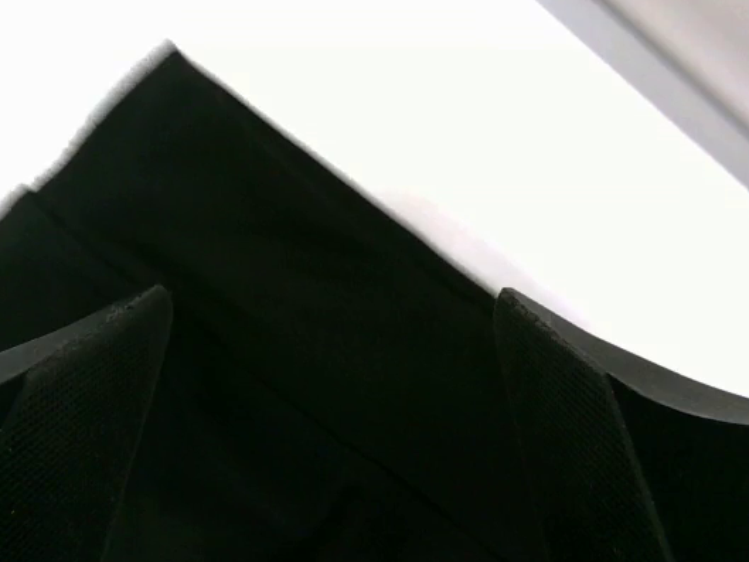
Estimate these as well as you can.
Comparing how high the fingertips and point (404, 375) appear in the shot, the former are higher.
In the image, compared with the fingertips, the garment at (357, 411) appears lower.
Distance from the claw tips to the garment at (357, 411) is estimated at 2.5 in.
